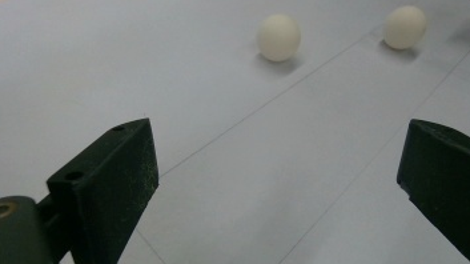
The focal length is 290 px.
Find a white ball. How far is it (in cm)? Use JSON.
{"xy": [280, 31], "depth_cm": 24.5}
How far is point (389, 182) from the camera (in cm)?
19.8
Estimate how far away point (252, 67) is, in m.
0.266
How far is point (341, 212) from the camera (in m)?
0.181
